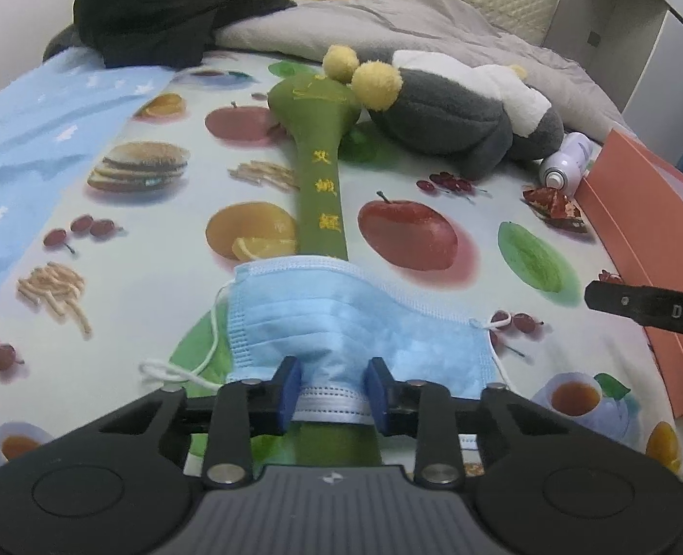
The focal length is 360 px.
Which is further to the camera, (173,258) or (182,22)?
(182,22)

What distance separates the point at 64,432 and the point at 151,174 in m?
0.227

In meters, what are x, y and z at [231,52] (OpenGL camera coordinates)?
(-0.193, 0.399, -0.533)

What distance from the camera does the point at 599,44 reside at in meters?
1.456

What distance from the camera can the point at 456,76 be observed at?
0.318 metres

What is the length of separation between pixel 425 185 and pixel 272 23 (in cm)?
45.7

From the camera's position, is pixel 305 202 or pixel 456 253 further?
pixel 456 253

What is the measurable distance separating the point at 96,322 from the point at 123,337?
0.022 metres

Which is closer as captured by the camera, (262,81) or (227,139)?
(227,139)

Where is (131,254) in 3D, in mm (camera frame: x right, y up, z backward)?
(-144, 16, -220)

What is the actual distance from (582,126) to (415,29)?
1.470 feet

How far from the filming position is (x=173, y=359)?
0.179 meters

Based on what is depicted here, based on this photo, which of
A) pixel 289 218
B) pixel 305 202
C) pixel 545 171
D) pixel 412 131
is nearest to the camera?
pixel 305 202

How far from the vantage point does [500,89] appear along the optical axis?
1.194 feet

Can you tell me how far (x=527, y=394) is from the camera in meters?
0.206

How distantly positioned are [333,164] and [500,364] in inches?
7.64

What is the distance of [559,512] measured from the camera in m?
0.043

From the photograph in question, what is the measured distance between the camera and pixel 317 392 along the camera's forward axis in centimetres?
14.9

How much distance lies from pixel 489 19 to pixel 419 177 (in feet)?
6.036

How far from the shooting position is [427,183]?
35.1cm

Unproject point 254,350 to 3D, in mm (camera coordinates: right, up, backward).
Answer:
(-40, -33, -160)

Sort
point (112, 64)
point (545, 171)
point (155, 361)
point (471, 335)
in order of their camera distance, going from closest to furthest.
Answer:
point (155, 361), point (471, 335), point (545, 171), point (112, 64)

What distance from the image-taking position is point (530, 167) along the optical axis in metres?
0.444
